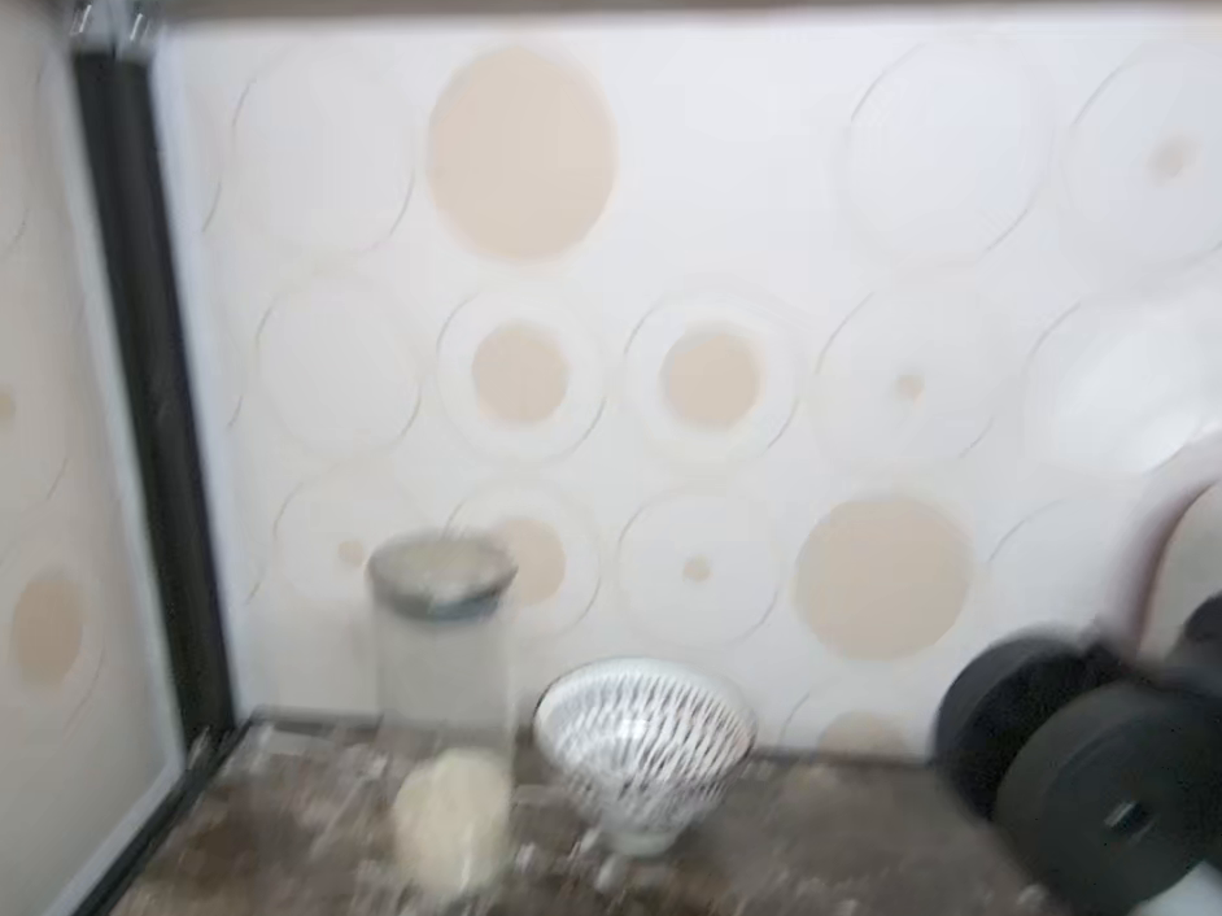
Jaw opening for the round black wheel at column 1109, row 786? A gripper closing on the round black wheel at column 1109, row 786 needs an opening of about 5.4 cm.
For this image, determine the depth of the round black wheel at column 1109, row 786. The image puts the round black wheel at column 1109, row 786 at a depth of 21.0 cm.
